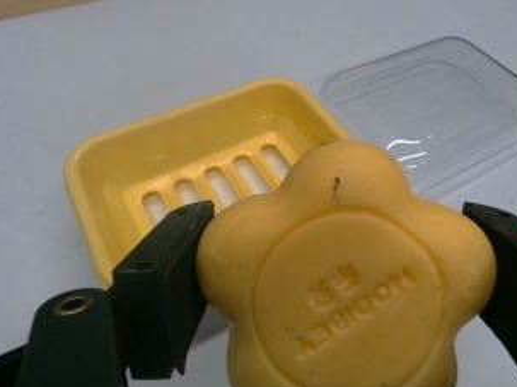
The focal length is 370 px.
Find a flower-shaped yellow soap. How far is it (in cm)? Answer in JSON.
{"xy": [347, 282], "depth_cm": 6.7}
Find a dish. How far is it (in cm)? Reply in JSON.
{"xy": [185, 171], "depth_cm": 20.3}
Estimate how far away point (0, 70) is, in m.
0.257
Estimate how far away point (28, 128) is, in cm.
22.8
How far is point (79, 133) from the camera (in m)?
0.228
